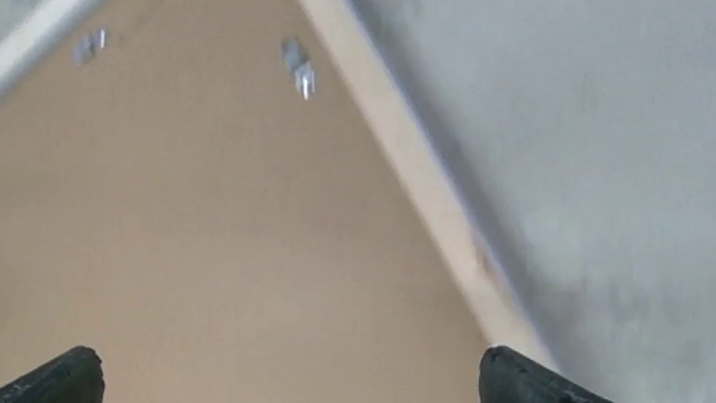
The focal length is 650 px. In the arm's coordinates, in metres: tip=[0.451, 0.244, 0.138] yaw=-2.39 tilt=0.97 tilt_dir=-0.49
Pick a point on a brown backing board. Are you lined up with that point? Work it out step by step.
Brown backing board: pixel (160, 217)
Going straight down, the gripper lands at: (422, 331)
Error right in the image ~ -0.123 m
Error up in the image ~ 0.052 m
Image right, in the arm's axes = (cos(yaw), sin(yaw)) = (cos(-2.39), sin(-2.39)) = (-0.731, -0.683)
Image up, in the arm's axes = (-sin(yaw), cos(yaw)) = (0.683, -0.731)
Move = error right * image right + error up * image up = -0.123 * (-0.731, -0.683) + 0.052 * (0.683, -0.731) = (0.125, 0.046) m
New position = tip + move = (0.451, 0.244) + (0.125, 0.046) = (0.576, 0.290) m
Length of the move = sqrt(0.125**2 + 0.046**2) = 0.133 m
Lined up (within 0.02 m)? 0.133 >= 0.02, so no
